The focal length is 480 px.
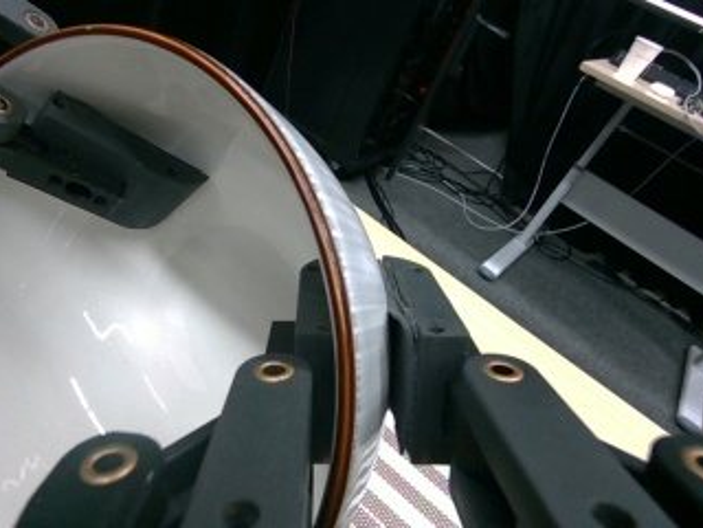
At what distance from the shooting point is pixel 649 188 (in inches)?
68.46

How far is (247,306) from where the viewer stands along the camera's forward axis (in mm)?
141

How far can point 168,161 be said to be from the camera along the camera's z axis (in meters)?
0.101

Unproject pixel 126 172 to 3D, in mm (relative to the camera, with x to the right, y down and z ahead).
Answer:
(-50, -20, 103)

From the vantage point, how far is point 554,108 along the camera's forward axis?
1.830 meters

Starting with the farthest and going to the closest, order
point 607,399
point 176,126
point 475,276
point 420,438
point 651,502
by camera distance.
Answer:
point 475,276, point 607,399, point 176,126, point 420,438, point 651,502

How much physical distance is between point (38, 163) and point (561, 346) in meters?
1.722

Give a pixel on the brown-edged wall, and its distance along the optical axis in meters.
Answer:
(354, 364), 0.070 meters

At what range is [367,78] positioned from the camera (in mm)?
1621

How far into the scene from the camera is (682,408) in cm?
158.5

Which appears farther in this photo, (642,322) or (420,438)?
(642,322)

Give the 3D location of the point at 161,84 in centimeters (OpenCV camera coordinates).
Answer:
(-3.6, -3.4, 8.9)

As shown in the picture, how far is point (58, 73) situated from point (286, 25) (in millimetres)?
1621

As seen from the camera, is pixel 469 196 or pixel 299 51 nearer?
pixel 299 51

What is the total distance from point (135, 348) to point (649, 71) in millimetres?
1650

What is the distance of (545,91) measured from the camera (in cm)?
183.3

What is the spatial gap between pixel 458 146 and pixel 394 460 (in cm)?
213.1

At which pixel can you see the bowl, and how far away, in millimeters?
[75, 331], 149 millimeters

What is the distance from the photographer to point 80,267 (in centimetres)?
15.2
